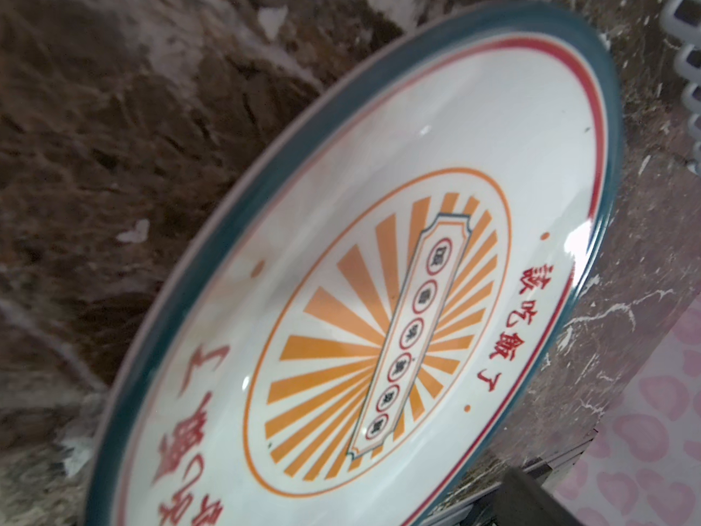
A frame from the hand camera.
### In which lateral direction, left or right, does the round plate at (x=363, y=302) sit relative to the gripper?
Right.

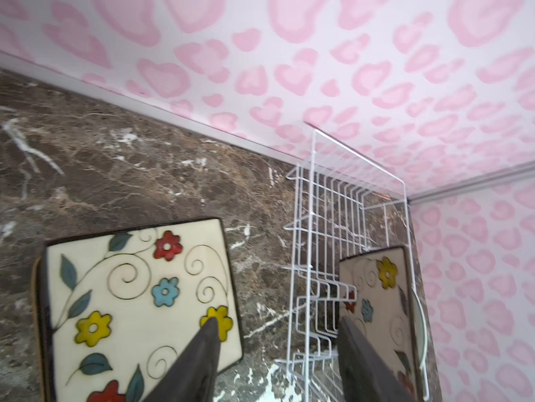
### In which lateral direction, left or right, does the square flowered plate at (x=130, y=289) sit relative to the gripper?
Left.

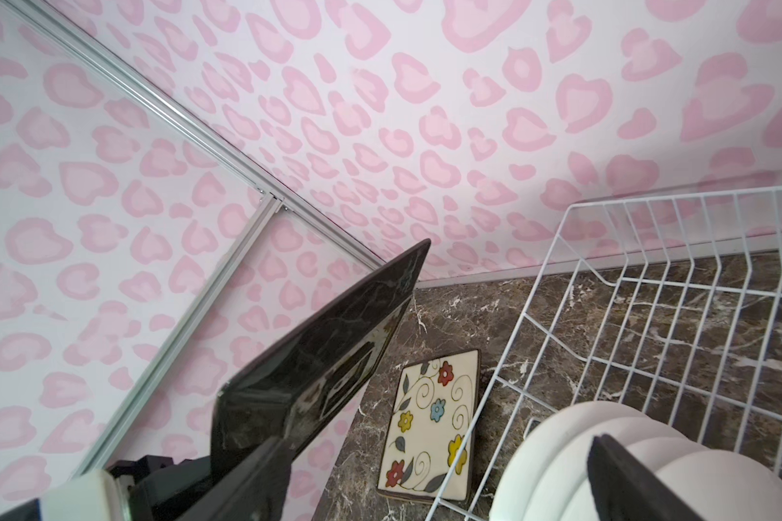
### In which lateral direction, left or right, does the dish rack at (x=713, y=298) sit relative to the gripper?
Right.

